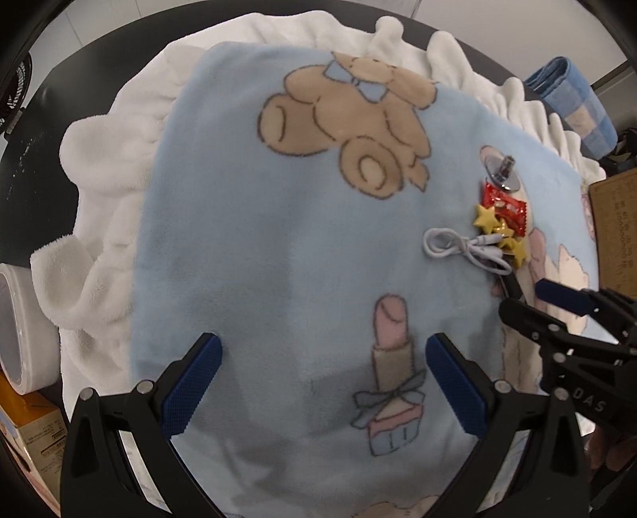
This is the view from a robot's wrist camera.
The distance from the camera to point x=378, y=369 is 4.5 inches.
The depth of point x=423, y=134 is 5.5 inches.
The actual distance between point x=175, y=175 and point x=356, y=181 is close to 3.9 inches.
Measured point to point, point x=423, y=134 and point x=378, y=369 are 5.9 inches apart.
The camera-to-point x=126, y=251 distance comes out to 3.8 inches.
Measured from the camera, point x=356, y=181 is 5.0 inches away.
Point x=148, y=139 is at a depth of 4.1 inches.
